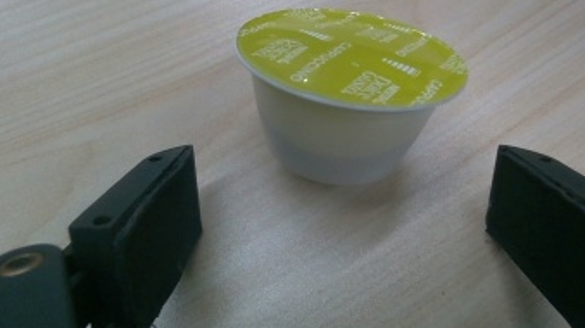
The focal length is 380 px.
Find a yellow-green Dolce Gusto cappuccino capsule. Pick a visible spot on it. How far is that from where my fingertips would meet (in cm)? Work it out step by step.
Where the fingertips would meet: pixel (337, 168), depth: about 11.4 cm
Yellow-green Dolce Gusto cappuccino capsule: pixel (354, 75), depth: about 8.0 cm
Ahead = object depth - fingertip depth = 8.0 - 11.4 = -3.4 cm
Right of the fingertips: about 0.1 cm
Down from the fingertips: about -2.2 cm
Distance = sqrt(ahead^2 + right^2 + down^2) = sqrt((-3.4)^2 + 0.1^2 + (-2.2)^2) = 4.1 cm
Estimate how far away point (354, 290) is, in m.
0.10
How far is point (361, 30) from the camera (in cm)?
9.7
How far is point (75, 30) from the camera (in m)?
0.14
